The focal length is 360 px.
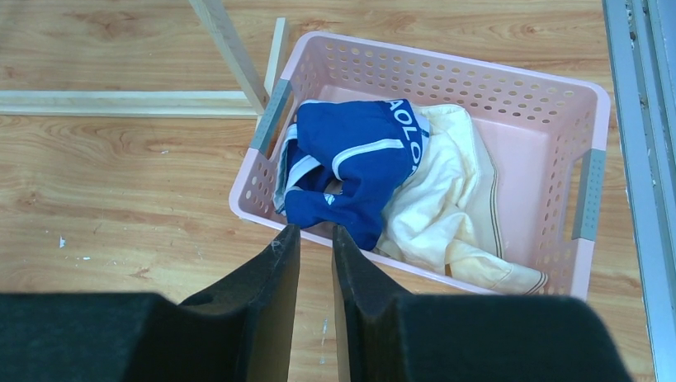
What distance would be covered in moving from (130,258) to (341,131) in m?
0.282

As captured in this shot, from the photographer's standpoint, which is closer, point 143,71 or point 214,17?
point 214,17

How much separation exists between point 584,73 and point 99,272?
602 millimetres

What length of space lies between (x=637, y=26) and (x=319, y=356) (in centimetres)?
55.0

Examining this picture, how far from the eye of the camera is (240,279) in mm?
88

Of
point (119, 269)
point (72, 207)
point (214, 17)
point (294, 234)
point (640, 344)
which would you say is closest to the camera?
point (294, 234)

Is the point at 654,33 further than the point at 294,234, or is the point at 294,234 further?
the point at 654,33

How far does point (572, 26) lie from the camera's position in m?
0.432

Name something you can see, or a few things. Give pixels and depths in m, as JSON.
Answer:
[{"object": "cream underwear", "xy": [446, 205], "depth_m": 0.335}, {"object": "pink basket", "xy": [578, 97], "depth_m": 0.327}, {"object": "blue underwear", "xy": [355, 156], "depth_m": 0.298}]

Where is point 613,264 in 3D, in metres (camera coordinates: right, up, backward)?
(0.264, -0.070, -0.343)

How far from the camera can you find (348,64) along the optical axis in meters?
0.392

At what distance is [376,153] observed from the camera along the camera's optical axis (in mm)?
300

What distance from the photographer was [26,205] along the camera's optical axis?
1.424 feet

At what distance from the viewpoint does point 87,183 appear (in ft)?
1.429

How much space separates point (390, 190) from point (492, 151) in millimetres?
163

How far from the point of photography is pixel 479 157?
356mm

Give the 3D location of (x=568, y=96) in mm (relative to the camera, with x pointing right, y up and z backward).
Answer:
(214, 88, -331)

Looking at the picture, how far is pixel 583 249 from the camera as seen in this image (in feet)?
0.892
